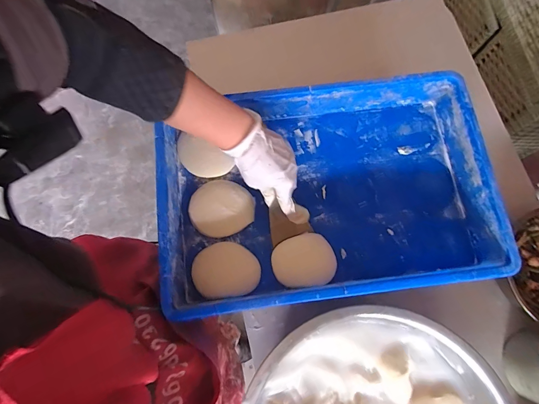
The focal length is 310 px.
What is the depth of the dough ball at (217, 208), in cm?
47.2
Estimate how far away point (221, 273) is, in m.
0.442
